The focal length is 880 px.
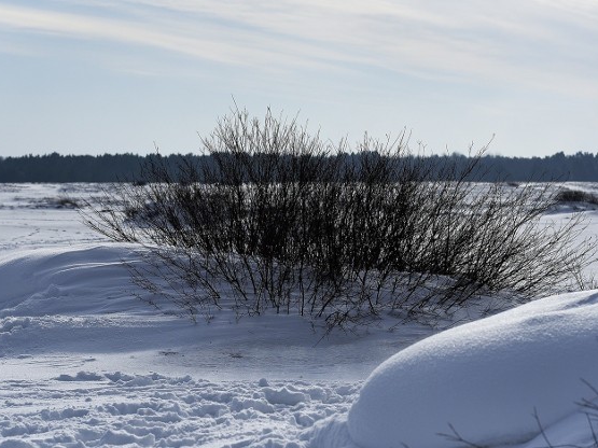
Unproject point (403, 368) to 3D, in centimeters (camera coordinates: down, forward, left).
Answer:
(87, 527, -63)

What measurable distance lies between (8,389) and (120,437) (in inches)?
77.4

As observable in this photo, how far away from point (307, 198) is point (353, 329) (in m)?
1.90

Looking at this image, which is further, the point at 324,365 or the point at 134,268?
the point at 134,268

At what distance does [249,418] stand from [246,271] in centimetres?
430

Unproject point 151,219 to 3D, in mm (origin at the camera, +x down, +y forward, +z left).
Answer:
(-69, 12544, 2110)

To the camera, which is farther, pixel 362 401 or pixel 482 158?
pixel 482 158

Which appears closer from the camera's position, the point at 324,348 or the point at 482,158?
the point at 324,348

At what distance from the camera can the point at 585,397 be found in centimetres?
459

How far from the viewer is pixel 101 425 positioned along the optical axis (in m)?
6.21

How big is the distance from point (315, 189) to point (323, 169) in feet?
0.85

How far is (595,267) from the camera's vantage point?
56.3 feet

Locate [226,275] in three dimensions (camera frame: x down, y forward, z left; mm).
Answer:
(605, 10366, 853)

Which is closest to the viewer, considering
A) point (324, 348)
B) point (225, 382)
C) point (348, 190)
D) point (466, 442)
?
point (466, 442)

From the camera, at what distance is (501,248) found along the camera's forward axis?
11.3m

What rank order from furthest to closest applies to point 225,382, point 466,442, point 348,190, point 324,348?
point 348,190
point 324,348
point 225,382
point 466,442

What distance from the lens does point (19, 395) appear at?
720cm

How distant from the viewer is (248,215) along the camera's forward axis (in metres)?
11.0

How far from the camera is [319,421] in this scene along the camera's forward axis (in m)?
5.87

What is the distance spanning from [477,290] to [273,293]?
2704mm

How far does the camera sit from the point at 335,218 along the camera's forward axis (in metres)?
10.5

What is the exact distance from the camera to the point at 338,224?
10.5 m

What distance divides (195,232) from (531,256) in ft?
14.7
